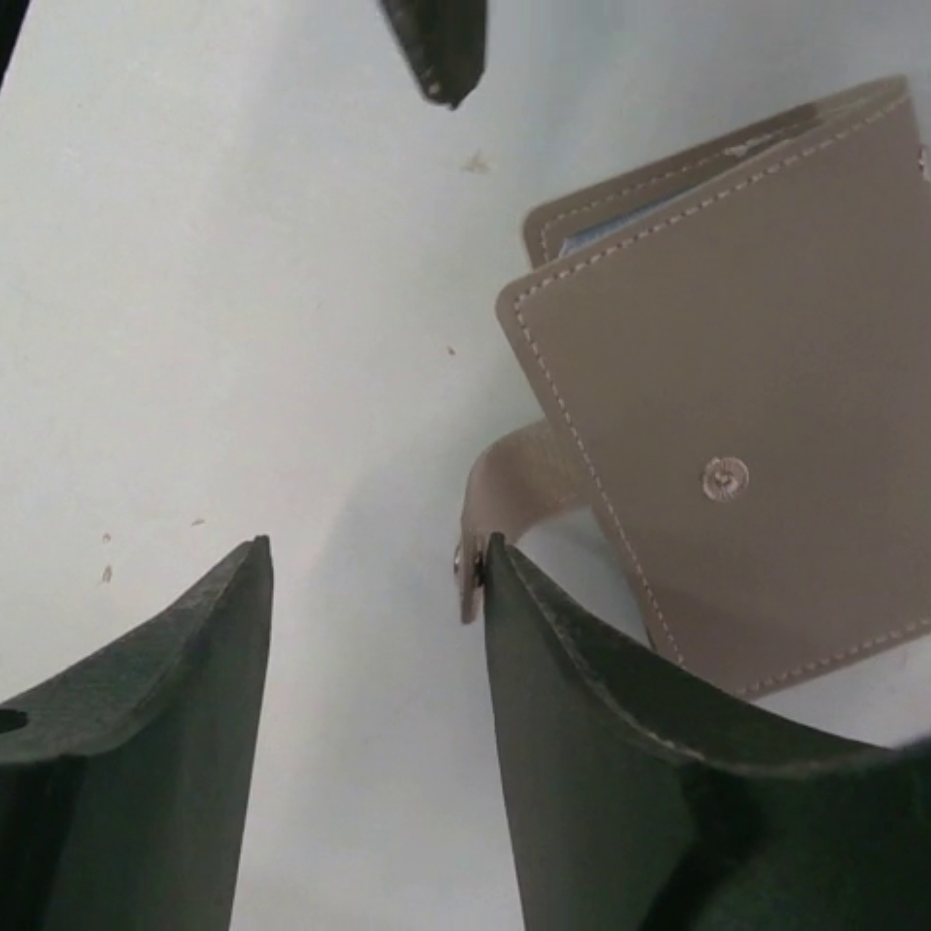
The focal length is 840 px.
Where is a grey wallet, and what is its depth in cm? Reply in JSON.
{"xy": [734, 315], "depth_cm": 14.9}
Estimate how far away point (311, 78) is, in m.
0.16
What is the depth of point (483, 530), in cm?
16.8
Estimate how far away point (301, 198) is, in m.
0.16
